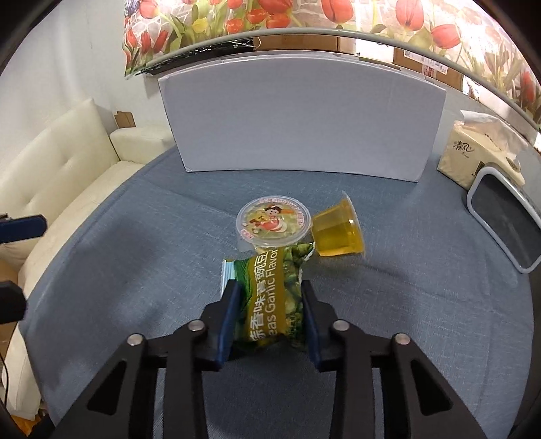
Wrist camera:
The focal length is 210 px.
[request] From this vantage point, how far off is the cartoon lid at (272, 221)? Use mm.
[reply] 129 millimeters.
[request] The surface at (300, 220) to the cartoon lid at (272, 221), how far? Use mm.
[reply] 17 millimeters.
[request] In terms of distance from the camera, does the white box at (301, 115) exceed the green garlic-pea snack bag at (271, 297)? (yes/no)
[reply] Yes.
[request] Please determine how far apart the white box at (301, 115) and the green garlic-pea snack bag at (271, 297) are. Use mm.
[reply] 156 millimeters.
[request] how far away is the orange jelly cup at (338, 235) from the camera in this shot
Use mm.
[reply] 123 millimeters.
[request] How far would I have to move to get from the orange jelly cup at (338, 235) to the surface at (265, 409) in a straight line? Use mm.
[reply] 113 millimeters.
